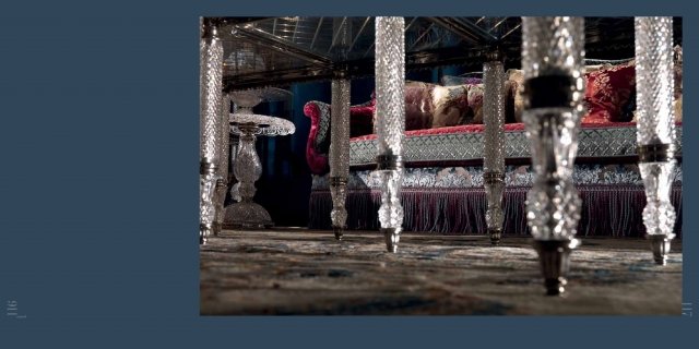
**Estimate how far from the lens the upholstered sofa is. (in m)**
4.57 metres or so.

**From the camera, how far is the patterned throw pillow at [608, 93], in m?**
4.58 metres, roughly.

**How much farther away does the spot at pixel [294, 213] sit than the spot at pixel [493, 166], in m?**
Approximately 2.05 metres.

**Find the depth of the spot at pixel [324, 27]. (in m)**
3.77 metres from the camera.

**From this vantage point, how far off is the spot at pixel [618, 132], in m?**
Roughly 4.21 metres from the viewpoint.

